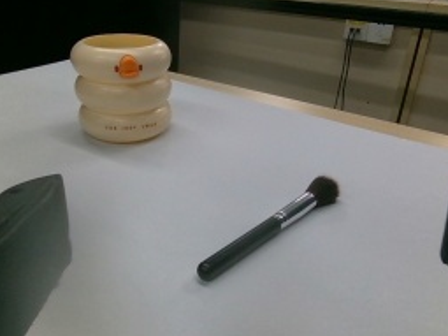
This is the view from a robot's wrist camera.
Q1. Compared with panning left, does panning the camera right carry less or more chance of the cup blocking the middle of the view?
A1. Less.

Q2. Is the horizontal gap from the cup to the left edge bigger than half the image width?
A2. No.

